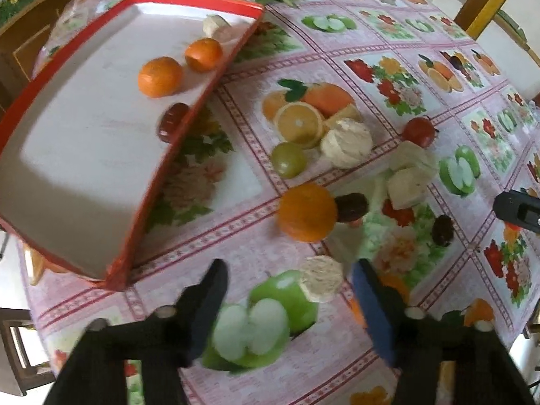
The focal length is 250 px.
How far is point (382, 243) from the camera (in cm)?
16.8
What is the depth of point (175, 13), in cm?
22.2
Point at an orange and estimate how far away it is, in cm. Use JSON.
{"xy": [161, 75], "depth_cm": 14.8}
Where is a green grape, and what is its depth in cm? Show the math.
Location: (287, 158)
Edges: (280, 143), (296, 175)
Size in pixels = √((296 - 280)² + (175 - 143)²) = 36 px
Actual size ≈ 2.3 cm
Distance from the camera = focal length × actual size / size in pixels = 250 × 2.3 / 36 = 16.0 cm
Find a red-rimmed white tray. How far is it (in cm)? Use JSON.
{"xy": [91, 203], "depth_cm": 12.8}
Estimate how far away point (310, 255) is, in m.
0.16
